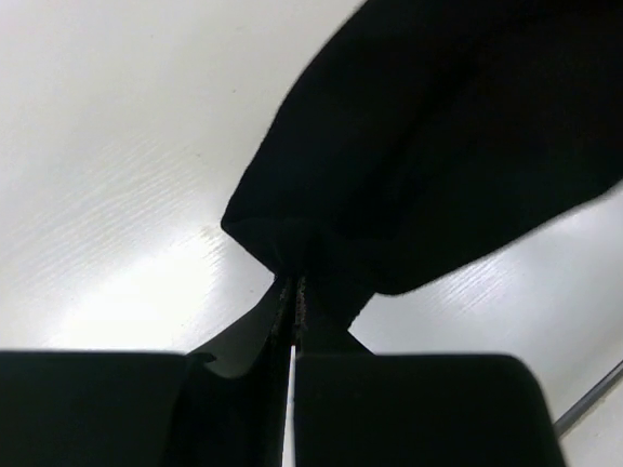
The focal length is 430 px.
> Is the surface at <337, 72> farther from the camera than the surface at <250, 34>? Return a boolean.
false
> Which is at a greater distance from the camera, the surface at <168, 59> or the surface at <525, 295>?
the surface at <525, 295>
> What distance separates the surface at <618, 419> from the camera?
16.8in
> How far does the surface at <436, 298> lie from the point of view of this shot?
15.8in
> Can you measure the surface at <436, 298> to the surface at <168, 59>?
12.7in
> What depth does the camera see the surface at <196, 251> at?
14.4in
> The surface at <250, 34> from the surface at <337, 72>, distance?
9.4in
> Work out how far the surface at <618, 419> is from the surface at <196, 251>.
17.7in
